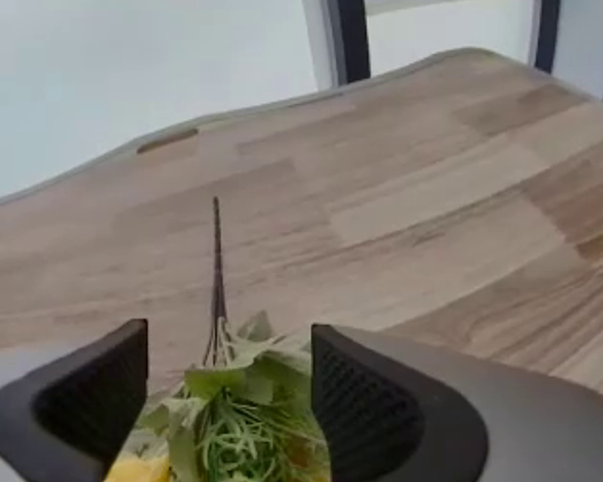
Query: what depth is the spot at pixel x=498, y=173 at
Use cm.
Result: 28.8 centimetres
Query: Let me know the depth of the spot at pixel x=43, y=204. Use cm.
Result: 37.2 centimetres
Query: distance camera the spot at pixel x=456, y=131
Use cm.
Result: 34.5 centimetres
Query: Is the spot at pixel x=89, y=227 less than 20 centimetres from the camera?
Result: no
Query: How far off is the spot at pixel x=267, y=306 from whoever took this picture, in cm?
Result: 23.1 centimetres
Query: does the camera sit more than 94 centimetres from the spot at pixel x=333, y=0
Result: no
